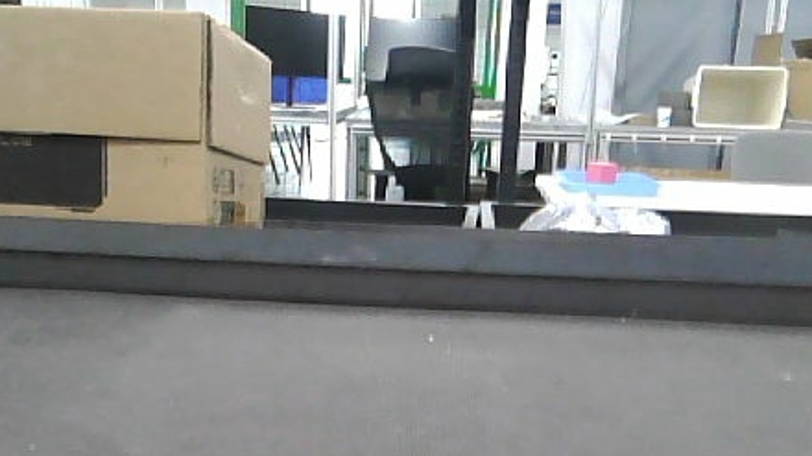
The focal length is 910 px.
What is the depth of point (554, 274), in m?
0.898
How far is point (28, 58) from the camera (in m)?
0.932
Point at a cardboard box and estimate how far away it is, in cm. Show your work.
Position in the image: (65, 113)
Edge pixels: (31, 215), (37, 8)
Span in the image = √((37 − 31)² + (215 − 8)²) = 207 px
Physical span ≈ 21.0 cm
Distance from the camera = focal length × physical span / span in the image = 910 × 21.0 / 207 = 92.3 cm
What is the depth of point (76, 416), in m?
0.623
